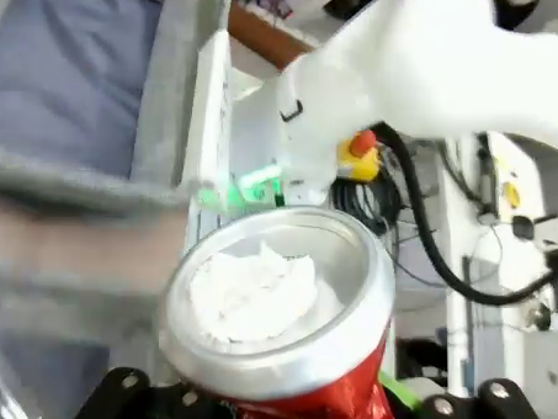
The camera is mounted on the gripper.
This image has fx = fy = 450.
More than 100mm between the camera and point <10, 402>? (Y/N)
Y.

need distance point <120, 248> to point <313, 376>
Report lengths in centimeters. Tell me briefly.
Going straight from point <120, 248> to point <313, 376> covers 32.4cm.

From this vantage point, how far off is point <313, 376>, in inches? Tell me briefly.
Point <313, 376> has a depth from the camera of 2.9in.

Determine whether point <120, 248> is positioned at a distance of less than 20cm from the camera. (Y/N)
N.

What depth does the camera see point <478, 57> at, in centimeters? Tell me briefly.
Measured from the camera, point <478, 57> is 35.7cm away.

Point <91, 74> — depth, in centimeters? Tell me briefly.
In camera coordinates, point <91, 74> has a depth of 38.3cm.

